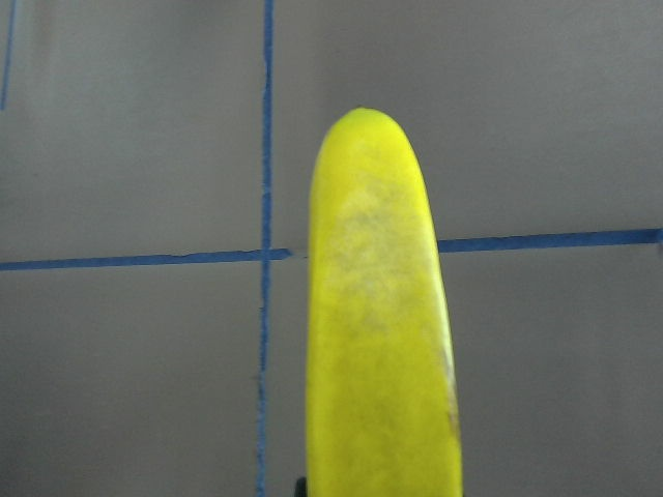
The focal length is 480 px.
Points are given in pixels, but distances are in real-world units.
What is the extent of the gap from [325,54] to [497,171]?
0.640ft

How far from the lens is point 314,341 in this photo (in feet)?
0.39

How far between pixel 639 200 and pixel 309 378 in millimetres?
313

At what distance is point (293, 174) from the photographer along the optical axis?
0.44 meters

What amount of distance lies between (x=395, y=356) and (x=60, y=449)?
20.97 inches

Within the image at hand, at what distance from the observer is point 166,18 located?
53.1 cm

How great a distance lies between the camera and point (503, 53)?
1.253 feet

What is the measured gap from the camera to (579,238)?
13.47 inches

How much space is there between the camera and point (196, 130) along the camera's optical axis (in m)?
0.49

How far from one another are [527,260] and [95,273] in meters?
0.43

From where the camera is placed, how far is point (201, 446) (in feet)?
1.43

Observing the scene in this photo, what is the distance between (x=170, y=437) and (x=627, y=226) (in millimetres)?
424

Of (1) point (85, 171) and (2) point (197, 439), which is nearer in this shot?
(2) point (197, 439)

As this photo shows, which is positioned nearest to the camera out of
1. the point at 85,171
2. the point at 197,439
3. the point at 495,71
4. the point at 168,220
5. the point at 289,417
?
the point at 495,71

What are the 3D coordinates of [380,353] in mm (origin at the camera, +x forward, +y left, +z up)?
(108, -11, -24)

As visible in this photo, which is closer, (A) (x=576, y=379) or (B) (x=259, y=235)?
(A) (x=576, y=379)

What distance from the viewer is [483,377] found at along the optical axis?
354 mm

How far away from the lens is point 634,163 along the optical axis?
335 millimetres

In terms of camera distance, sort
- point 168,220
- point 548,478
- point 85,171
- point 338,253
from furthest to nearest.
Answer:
point 85,171 → point 168,220 → point 548,478 → point 338,253

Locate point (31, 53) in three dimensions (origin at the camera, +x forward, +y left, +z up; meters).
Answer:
(0.616, 0.389, 0.251)

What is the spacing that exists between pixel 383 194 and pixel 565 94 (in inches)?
11.85

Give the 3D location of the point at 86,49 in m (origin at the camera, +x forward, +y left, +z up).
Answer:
(0.576, 0.297, 0.238)

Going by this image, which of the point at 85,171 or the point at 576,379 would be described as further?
the point at 85,171
